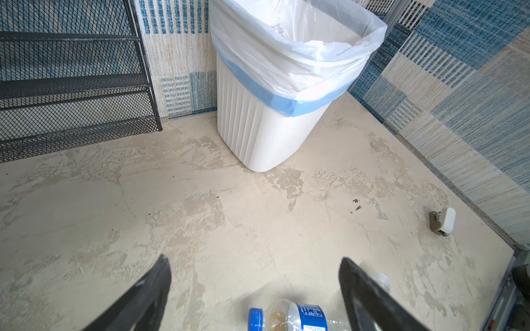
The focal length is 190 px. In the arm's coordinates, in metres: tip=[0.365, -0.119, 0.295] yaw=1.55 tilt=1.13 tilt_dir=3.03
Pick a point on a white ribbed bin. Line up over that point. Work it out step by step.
White ribbed bin: at (262, 135)
Where the gripper would land: (221, 299)
Error right in the picture ≈ 0.044 m
Error up in the picture ≈ 0.226 m
Picture right, in the arm's axes = (cos(yaw), sin(yaw)) = (cos(1.55), sin(1.55)) = (0.021, 1.000)
Picture up, in the arm's axes = (-sin(yaw), cos(yaw)) = (-1.000, 0.021)
Move = error right × picture right + error up × picture up = 0.044 × (0.021, 1.000) + 0.226 × (-1.000, 0.021) = (-0.225, 0.049) m
Goal = tip + move = (0.365, -0.119) + (-0.225, 0.049) = (0.140, -0.070) m
Distance to move = √((-0.225)² + 0.049²) = 0.230 m
Already lined up (within 0.02 m)? 0.230 ≥ 0.02, so no
